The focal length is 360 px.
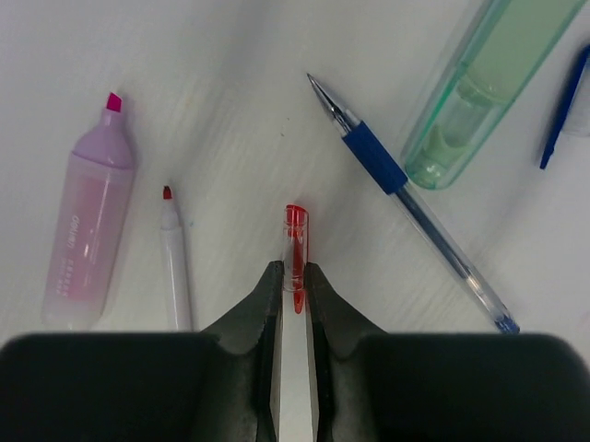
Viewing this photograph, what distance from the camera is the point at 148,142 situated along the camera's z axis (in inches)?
5.62

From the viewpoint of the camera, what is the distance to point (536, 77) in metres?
0.13

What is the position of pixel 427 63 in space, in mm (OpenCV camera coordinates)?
(48, -60, 133)

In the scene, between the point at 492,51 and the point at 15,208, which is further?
the point at 15,208

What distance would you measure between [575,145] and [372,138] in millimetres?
80

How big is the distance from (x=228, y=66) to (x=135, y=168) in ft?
0.18

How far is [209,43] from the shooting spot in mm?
133

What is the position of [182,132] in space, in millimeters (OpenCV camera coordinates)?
(-46, -37, 142)

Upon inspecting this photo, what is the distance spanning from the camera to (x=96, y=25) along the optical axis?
0.13m

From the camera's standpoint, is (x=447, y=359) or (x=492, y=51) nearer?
(x=447, y=359)

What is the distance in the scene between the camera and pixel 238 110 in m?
0.14

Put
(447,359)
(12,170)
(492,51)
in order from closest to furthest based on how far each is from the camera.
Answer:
(447,359), (492,51), (12,170)

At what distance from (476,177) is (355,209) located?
5.0 cm

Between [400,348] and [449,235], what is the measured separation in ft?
0.42

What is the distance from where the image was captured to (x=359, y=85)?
13.5cm

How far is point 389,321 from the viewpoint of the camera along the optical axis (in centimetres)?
16.0

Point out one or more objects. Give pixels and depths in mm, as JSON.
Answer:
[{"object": "red cap", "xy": [296, 234], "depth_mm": 148}]

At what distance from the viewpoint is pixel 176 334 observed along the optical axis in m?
0.04
